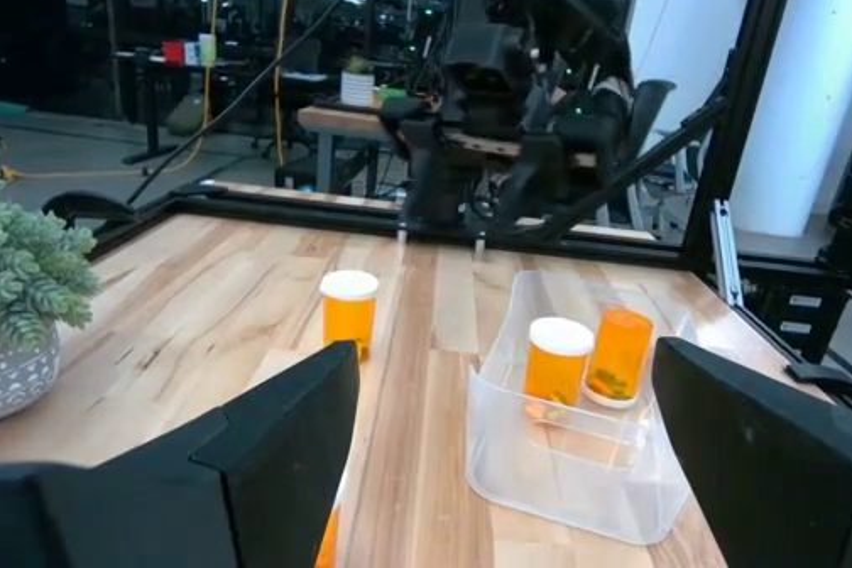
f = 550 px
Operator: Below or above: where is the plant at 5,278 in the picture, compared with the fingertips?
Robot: Above
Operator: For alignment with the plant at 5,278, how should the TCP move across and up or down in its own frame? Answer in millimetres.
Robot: left: 265, down: 52
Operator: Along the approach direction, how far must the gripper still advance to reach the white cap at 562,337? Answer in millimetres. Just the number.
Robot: 251
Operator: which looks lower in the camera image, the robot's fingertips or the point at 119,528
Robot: The point at 119,528
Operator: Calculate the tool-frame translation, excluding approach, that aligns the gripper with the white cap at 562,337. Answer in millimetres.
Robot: right: 59, down: 121
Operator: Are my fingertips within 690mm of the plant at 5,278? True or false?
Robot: True
